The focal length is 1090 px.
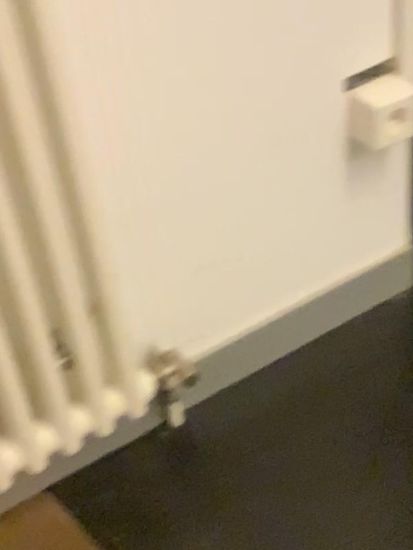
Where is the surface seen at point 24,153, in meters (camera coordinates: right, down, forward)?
(-0.18, -0.12, 1.11)

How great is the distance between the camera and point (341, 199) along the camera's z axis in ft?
4.97

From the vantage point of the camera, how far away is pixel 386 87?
1.44 meters

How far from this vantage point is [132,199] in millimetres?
1320

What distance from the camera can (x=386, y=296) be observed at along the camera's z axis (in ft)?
5.42

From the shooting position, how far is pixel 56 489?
1.47m

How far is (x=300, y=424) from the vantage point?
4.91 ft

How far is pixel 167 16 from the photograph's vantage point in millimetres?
1215

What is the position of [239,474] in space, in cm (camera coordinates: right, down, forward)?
(4, 27, 144)

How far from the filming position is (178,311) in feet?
4.80

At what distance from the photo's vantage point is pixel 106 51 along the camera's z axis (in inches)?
47.1
